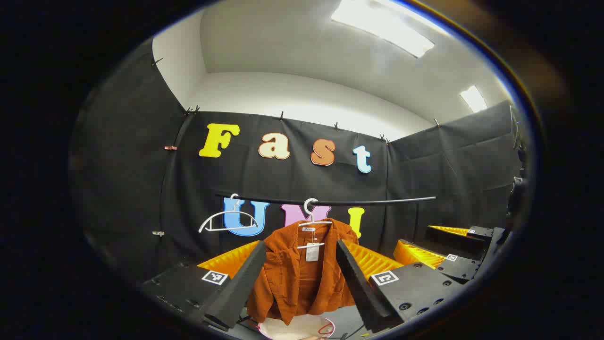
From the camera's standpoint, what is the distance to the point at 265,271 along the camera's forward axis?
38.8 centimetres

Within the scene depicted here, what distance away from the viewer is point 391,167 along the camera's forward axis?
3.557 ft

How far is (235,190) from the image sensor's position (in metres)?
0.94

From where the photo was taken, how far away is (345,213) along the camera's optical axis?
3.386 feet

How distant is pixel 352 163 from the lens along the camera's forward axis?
3.909ft

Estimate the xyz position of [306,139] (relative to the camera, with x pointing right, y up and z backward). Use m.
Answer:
(0.036, 0.315, -1.206)

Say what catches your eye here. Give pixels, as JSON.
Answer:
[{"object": "white hanger", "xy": [312, 222]}]

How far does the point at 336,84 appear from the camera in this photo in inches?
84.39

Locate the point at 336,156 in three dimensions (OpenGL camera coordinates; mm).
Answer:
(285, 151, -1192)

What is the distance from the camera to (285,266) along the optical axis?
1.321 feet

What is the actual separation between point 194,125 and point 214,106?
86.0cm

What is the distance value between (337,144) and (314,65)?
1767 mm

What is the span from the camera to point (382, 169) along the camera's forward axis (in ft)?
3.87

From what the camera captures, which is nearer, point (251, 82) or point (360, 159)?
point (360, 159)

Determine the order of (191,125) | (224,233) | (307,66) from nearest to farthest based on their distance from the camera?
(224,233) < (191,125) < (307,66)

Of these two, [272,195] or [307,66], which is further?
[307,66]

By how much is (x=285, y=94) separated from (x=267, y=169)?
1.51 metres

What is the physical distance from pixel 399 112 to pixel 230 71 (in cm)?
321.3
